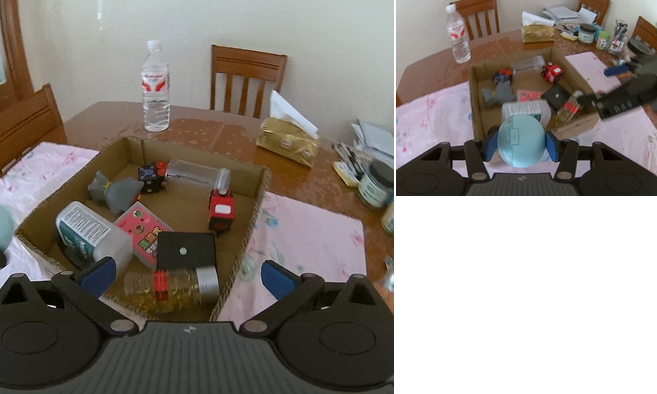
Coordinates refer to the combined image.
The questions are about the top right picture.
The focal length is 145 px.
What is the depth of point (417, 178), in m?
0.048
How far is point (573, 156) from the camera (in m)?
0.077
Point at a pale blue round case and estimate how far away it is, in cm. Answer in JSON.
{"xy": [521, 140], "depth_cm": 12.9}
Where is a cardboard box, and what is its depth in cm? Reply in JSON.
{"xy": [474, 104], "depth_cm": 28.6}
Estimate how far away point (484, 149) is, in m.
0.100
